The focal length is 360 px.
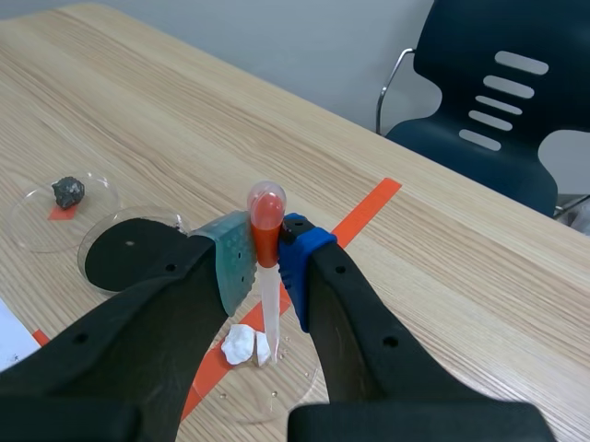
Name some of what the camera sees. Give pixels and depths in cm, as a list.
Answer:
- white mineral [241, 345]: 24.3 cm
- dropper [269, 305]: 14.4 cm

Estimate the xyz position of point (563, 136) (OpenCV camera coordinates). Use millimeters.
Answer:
(687, -216, 929)

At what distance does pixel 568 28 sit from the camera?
689 mm

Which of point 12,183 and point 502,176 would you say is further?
point 502,176

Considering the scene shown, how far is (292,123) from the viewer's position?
0.439m

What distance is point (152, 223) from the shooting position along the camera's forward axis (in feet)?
1.062

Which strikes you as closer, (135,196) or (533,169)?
(135,196)

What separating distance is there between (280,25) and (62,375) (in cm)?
101.5

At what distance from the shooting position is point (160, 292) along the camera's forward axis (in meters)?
0.070

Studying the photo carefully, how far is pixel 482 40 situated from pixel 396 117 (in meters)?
0.323

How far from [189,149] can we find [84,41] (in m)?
0.324

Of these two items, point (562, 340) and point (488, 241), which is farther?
point (488, 241)

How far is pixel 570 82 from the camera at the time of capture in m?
0.723

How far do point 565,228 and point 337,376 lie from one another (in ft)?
1.259

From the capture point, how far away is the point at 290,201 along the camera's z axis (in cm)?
35.6

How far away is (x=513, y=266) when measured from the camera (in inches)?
12.68

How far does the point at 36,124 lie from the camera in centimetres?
40.6

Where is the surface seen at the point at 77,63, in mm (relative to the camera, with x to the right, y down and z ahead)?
(-315, -221, 503)
